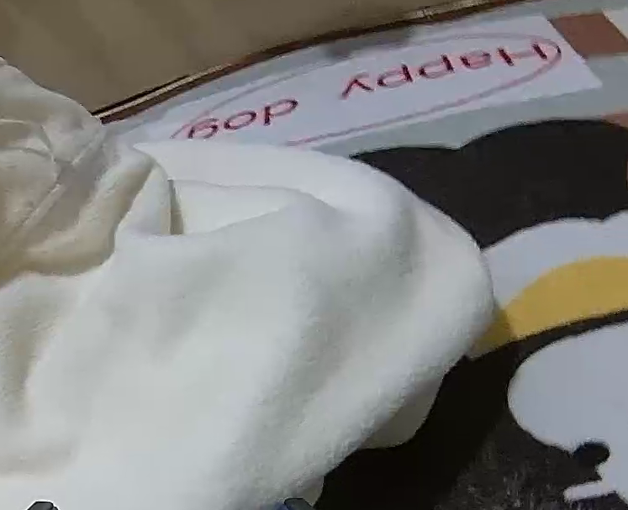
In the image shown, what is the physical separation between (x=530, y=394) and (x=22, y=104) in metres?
0.22

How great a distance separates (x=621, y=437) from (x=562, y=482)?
0.092 ft

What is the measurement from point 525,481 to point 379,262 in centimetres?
9.4

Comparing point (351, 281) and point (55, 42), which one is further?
point (55, 42)

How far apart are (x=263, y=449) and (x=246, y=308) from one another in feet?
0.12

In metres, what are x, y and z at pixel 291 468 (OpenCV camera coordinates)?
(-0.004, 0.048, 0.137)

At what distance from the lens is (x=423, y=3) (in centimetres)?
45.2

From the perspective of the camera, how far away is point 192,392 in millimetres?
150

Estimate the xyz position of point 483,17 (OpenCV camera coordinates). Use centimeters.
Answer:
(13.0, -17.5, 42.6)

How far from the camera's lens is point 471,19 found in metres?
0.43

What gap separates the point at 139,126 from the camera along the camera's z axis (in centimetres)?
45.9

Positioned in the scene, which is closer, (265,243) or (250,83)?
(265,243)

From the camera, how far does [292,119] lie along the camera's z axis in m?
0.40

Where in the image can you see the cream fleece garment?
(91, 329)

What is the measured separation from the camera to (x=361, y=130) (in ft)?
1.19

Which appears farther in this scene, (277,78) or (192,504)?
(277,78)

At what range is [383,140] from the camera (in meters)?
0.35

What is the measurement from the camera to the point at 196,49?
478 mm
